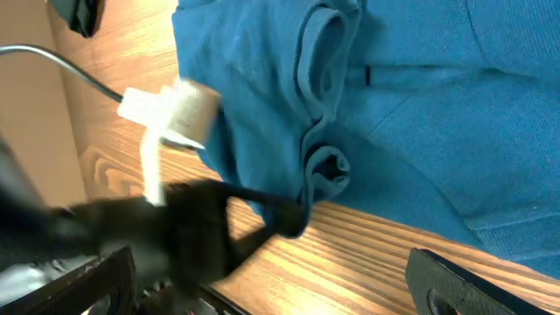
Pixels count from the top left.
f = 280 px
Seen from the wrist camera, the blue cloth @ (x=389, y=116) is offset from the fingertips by 75 millimetres to the right.
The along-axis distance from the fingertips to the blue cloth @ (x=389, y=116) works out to 114 millimetres.
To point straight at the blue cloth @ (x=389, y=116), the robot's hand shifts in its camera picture up.
